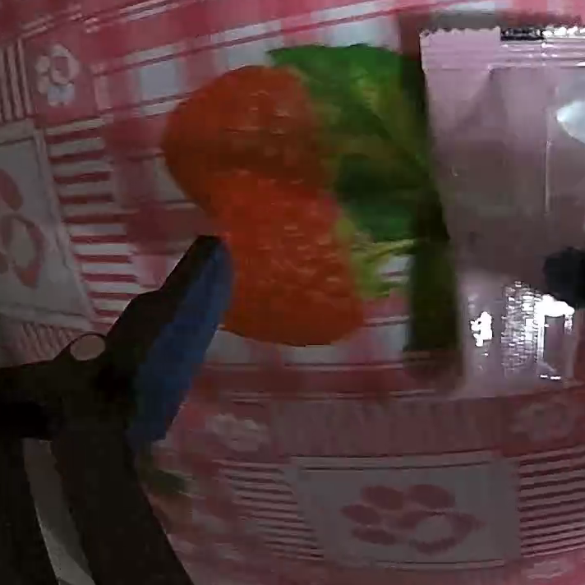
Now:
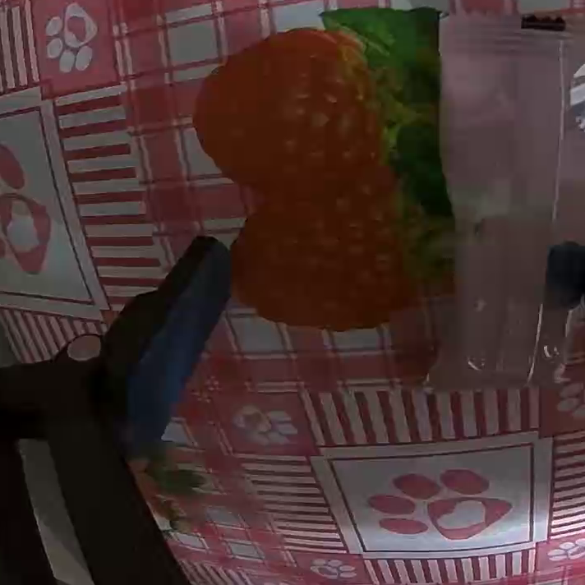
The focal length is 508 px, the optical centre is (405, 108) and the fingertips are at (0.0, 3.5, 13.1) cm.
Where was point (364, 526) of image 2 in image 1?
[338, 534]
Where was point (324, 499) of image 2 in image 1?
[298, 507]
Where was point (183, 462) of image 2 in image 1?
[168, 466]
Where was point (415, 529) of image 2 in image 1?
[387, 540]
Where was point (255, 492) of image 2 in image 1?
[236, 497]
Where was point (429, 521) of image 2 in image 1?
[399, 533]
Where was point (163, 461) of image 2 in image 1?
[151, 464]
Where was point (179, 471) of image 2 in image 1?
[165, 474]
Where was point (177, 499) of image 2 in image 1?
[164, 502]
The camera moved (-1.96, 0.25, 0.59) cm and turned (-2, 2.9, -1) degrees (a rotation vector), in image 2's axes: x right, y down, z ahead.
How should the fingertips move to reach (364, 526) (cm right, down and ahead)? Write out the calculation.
Same point in image 1: (338, 534)
Lens distortion: too large to triangulate
Estimated depth ≈ 13.9 cm
Right of the camera ≈ -1.5 cm
Down from the camera ≈ 15.4 cm
From the fingertips = (right, down, depth) - fingertips = (-1.5, 15.4, 13.9) - (0.0, 3.5, 13.1) = (-1.5, 11.9, 0.8) cm
Is that point where the fingertips would close? no
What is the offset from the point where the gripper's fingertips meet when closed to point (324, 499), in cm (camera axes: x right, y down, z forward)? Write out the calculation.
Same point in image 1: (298, 507)
Lens distortion: too large to triangulate
Estimated depth ≈ 13.6 cm
Right of the camera ≈ -2.8 cm
Down from the camera ≈ 13.7 cm
From the fingertips = (right, down, depth) - fingertips = (-2.8, 13.7, 13.6) - (0.0, 3.5, 13.1) = (-2.8, 10.2, 0.5) cm
Is that point where the fingertips would close? no
